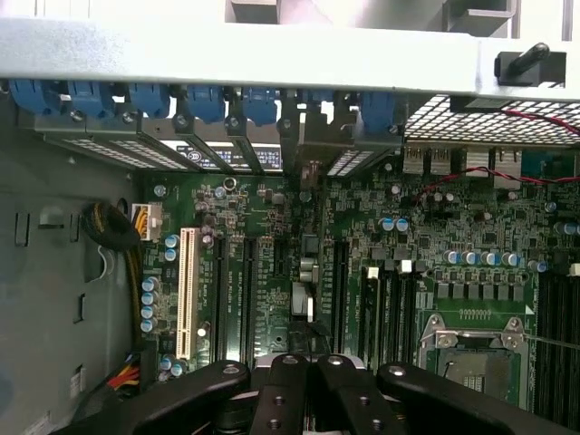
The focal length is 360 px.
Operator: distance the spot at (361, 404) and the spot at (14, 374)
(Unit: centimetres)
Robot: 14.3 cm.
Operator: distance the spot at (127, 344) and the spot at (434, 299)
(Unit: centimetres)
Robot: 21.2 cm.
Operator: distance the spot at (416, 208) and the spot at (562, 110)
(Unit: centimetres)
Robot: 11.3 cm.
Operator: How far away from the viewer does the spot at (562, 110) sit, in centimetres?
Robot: 14.1 cm.
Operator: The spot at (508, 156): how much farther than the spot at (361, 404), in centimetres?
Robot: 13.4 cm.
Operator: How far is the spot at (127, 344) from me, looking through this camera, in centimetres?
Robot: 24.0 cm.
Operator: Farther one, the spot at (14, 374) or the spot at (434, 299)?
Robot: The spot at (434, 299).
